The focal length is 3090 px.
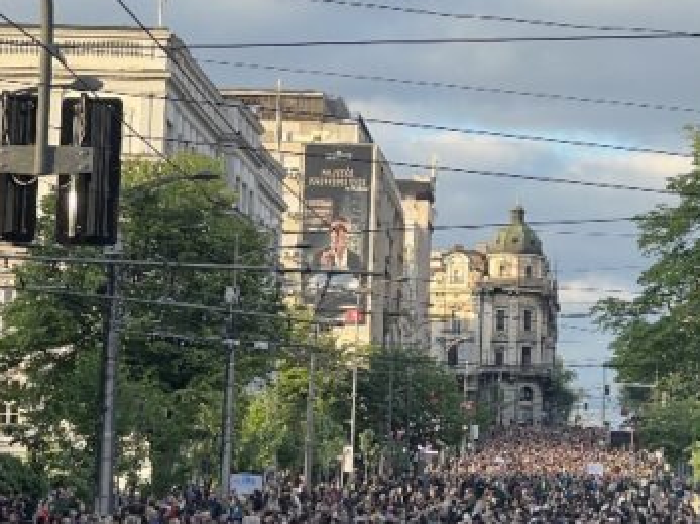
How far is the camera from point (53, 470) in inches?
2500

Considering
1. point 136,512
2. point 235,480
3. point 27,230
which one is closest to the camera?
point 27,230

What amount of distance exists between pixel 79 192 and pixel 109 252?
4191 centimetres

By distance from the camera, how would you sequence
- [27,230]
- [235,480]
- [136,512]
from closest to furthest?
1. [27,230]
2. [136,512]
3. [235,480]

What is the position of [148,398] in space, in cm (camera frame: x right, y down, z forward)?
(-453, 306, 6941)

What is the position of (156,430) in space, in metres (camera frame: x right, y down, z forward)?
(-4.36, 3.79, 69.47)

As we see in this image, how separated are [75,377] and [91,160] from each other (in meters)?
50.0

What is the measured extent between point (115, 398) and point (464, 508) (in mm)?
16170

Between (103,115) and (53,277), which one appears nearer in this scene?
(103,115)

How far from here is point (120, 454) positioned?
70399 mm

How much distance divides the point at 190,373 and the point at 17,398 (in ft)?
36.7

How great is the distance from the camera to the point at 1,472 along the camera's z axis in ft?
195

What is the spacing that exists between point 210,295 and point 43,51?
60137 mm

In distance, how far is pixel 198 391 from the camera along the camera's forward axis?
255 ft

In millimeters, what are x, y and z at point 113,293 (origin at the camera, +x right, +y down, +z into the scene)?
(-3946, 523, 51658)

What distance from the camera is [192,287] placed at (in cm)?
7775

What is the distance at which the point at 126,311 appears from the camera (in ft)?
245

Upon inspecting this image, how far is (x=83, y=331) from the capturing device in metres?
74.7

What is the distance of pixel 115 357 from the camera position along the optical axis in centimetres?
5508

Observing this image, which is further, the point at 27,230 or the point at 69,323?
the point at 69,323

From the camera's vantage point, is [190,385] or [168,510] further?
[190,385]

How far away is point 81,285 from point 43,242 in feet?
9.80

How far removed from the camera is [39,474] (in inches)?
2398
